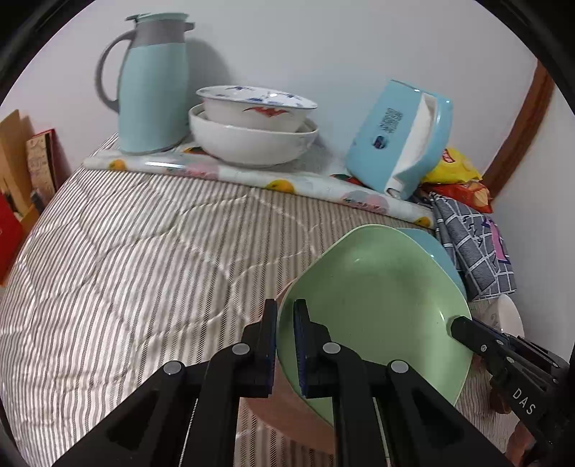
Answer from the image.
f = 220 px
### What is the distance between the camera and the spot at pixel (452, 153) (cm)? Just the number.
36.0

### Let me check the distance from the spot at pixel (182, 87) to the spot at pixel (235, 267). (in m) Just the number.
0.297

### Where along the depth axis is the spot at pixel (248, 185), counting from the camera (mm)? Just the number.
287

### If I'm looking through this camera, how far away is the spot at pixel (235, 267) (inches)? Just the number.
8.4

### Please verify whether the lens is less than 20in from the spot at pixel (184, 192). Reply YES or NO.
YES

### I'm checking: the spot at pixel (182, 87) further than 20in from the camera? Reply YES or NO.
NO

